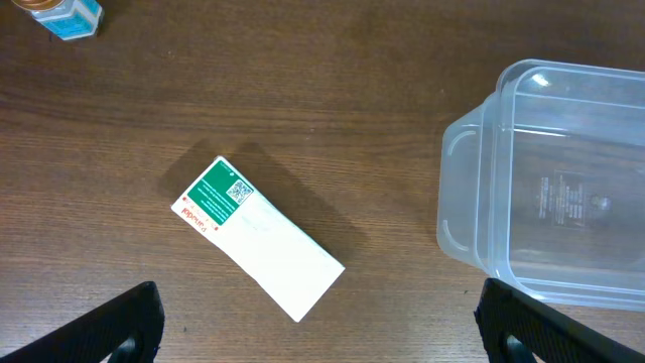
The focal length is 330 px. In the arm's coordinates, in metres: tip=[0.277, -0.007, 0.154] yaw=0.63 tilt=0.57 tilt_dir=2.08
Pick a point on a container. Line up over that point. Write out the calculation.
Container: at (540, 222)
Spot straight below the gripper: (307, 251)
Gap right in the picture ≈ 0.199 m
Gap up in the picture ≈ 0.020 m
Picture right, in the arm's axes = (cos(yaw), sin(yaw)) = (cos(0.63), sin(0.63)) = (0.808, 0.589)
Picture up, in the arm's axes = (-sin(yaw), cos(yaw)) = (-0.589, 0.808)
Move = gap right × picture right + gap up × picture up = 0.199 × (0.808, 0.589) + 0.020 × (-0.589, 0.808) = (0.149, 0.133) m
Goal = tip + move = (0.277, -0.007) + (0.149, 0.133) = (0.426, 0.126) m
Distance to move = √(0.149² + 0.133²) = 0.200 m
Lined up to begin with (within 0.02 m)? 0.200 ≥ 0.02, so no
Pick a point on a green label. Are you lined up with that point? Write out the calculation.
Green label: at (220, 192)
Spot straight below the gripper: (307, 251)
Gap right in the picture ≈ -0.062 m
Gap up in the picture ≈ 0.040 m
Picture right, in the arm's axes = (cos(yaw), sin(yaw)) = (cos(0.63), sin(0.63)) = (0.808, 0.589)
Picture up, in the arm's axes = (-sin(yaw), cos(yaw)) = (-0.589, 0.808)
Move = gap right × picture right + gap up × picture up = -0.062 × (0.808, 0.589) + 0.040 × (-0.589, 0.808) = (-0.074, -0.004) m
Goal = tip + move = (0.277, -0.007) + (-0.074, -0.004) = (0.203, -0.011) m
Distance to move = √((-0.074)² + (-0.004)²) = 0.074 m
Lined up (within 0.02 m)? 0.074 ≥ 0.02, so no
